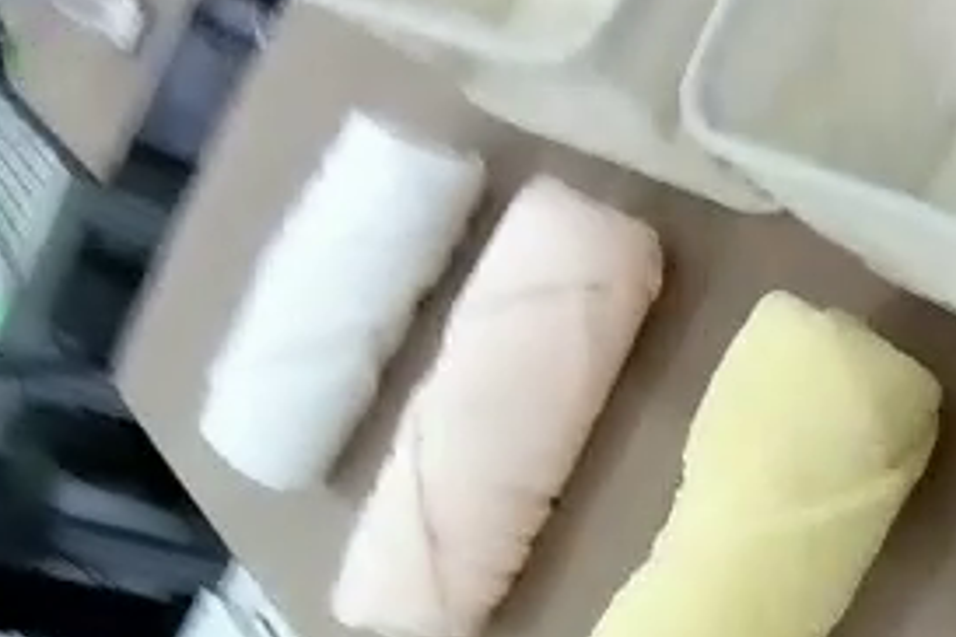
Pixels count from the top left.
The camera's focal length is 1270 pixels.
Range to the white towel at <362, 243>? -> Roughly 25.4 inches.
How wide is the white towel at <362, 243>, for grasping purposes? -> Roughly 3.4 inches.
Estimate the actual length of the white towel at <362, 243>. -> Roughly 7.9 inches.
